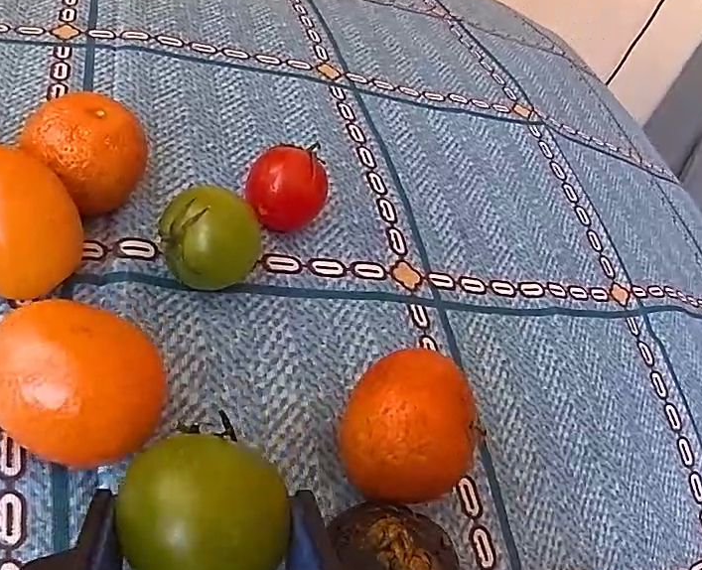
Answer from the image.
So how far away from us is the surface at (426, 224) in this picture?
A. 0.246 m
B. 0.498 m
A
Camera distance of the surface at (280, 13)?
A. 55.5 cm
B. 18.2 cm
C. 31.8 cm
C
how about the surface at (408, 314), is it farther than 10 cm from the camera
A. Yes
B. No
A
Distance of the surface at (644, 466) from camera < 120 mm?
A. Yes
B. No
B
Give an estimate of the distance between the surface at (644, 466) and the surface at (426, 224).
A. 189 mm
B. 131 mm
B
